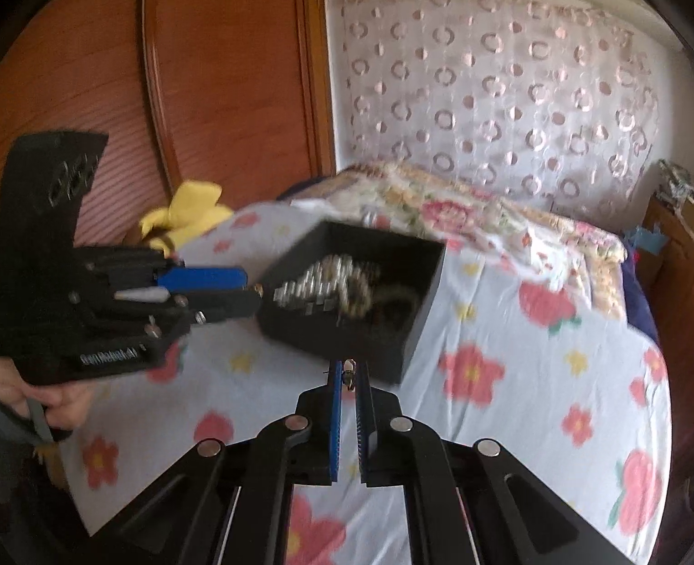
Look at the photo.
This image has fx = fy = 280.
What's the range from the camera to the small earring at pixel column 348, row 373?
Approximately 120 millimeters.
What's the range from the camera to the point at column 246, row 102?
Approximately 834 millimeters.
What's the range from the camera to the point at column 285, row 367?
Approximately 216 millimeters.
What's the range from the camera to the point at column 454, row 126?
Approximately 1608 millimeters.
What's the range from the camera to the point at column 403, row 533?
Approximately 113 millimeters.
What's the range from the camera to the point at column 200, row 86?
Approximately 652 millimeters.
